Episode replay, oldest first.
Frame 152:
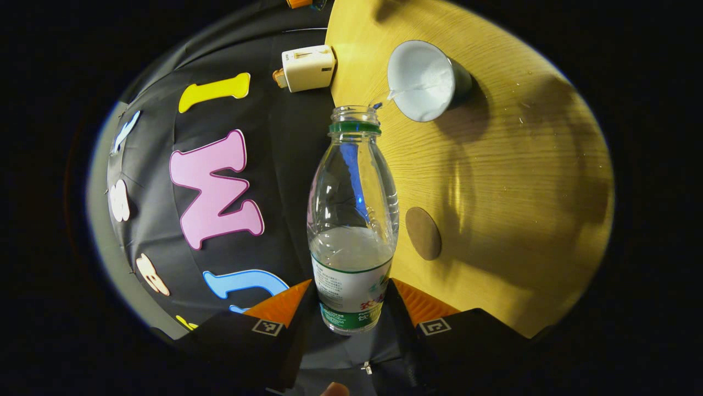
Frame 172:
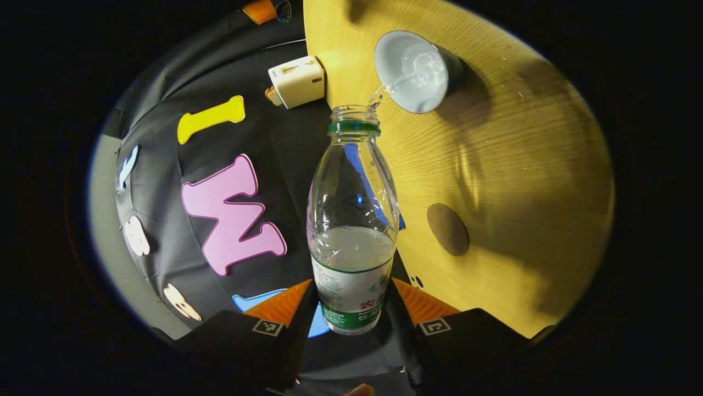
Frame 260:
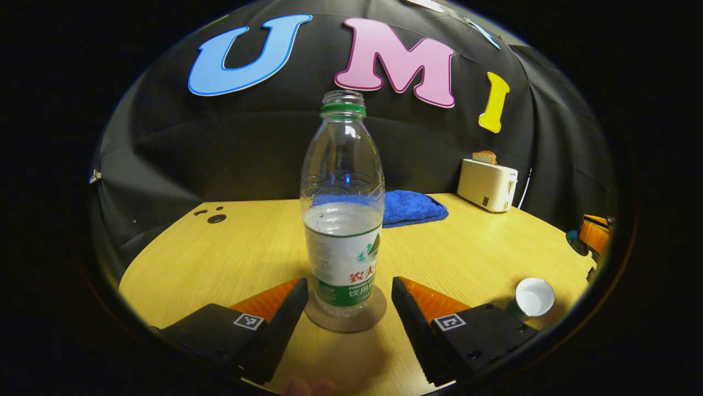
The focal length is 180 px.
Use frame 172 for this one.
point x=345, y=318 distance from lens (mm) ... 113
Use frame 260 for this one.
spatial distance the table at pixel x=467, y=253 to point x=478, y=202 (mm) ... 301
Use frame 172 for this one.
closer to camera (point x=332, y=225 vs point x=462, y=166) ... point x=332, y=225
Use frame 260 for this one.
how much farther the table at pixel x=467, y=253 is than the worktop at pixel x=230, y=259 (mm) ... 39
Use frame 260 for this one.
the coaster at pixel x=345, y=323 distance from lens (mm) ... 152
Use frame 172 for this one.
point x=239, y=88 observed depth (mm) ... 468
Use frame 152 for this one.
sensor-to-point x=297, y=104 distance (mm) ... 508
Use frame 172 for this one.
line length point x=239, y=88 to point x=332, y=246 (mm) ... 826
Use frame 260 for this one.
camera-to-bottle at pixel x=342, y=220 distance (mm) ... 110
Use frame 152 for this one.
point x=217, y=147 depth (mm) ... 407
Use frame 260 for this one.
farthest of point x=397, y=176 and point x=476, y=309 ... point x=397, y=176
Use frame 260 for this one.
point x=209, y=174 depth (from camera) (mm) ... 373
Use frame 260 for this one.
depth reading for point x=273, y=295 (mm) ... 105
